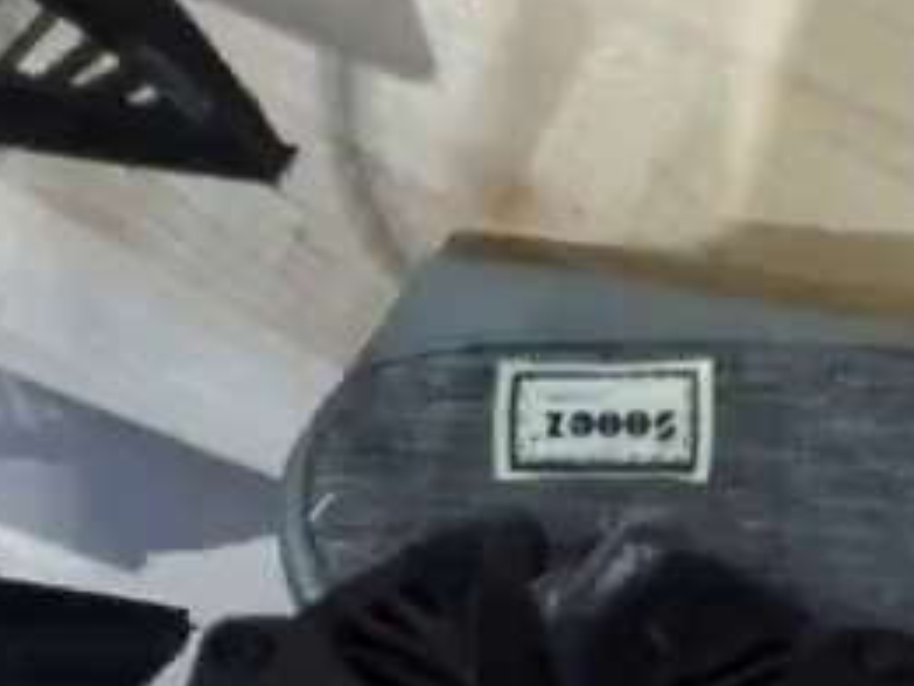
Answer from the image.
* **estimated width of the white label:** 0.020 m
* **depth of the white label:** 0.219 m
